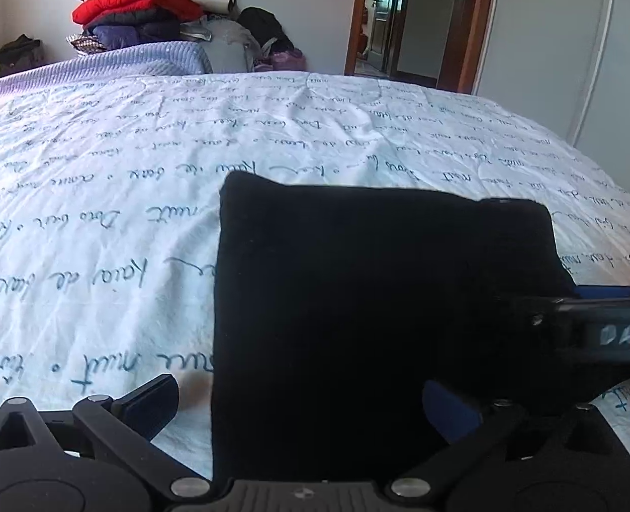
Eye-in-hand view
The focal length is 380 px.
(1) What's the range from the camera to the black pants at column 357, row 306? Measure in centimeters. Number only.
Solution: 19
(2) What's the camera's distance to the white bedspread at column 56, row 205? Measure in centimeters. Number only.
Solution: 25
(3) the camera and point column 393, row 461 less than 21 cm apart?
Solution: Yes
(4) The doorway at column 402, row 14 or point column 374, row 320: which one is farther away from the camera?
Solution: doorway at column 402, row 14
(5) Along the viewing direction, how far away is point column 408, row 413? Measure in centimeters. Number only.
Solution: 14
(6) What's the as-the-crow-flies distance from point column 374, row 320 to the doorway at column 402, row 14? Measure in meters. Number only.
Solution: 4.30
